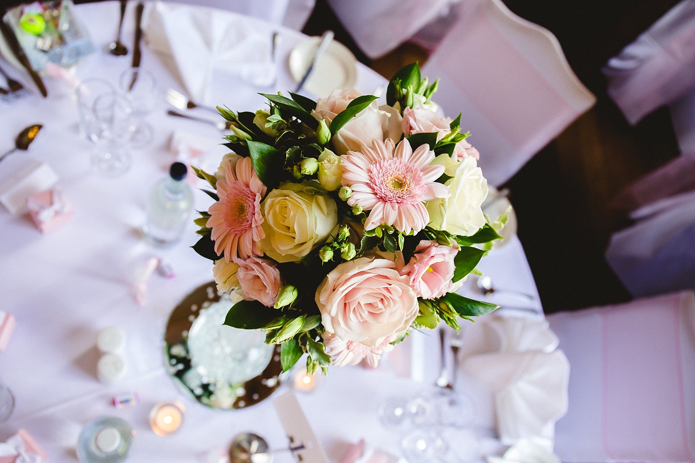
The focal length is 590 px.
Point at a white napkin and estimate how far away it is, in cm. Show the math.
Pixel: (524, 391)
Endpoints: (492, 353), (553, 438)
Apparent size = sqrt((553 - 492)**2 + (438 - 353)**2) = 105 px
True size ~ 21.0 cm
Depth = focal length * true size / apparent size = 590 * 21.0 / 105 = 118.0 cm
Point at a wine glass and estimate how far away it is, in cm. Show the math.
Pixel: (140, 98)
Endpoints: (135, 67), (145, 144)
Apparent size = sqrt((145 - 135)**2 + (144 - 67)**2) = 78 px
True size ~ 15.5 cm
Depth = focal length * true size / apparent size = 590 * 15.5 / 78 = 117.2 cm
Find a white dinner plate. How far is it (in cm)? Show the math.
Pixel: (325, 67)
Endpoints: (289, 58), (356, 75)
Apparent size = sqrt((356 - 289)**2 + (75 - 58)**2) = 69 px
True size ~ 15.9 cm
Depth = focal length * true size / apparent size = 590 * 15.9 / 69 = 136.0 cm
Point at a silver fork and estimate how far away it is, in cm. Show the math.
Pixel: (201, 119)
Endpoints: (167, 112), (230, 126)
Apparent size = sqrt((230 - 167)**2 + (126 - 112)**2) = 65 px
True size ~ 13.5 cm
Depth = focal length * true size / apparent size = 590 * 13.5 / 65 = 122.5 cm
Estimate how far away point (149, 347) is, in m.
1.068
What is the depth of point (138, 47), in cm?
125.3
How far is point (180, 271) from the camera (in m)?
1.129
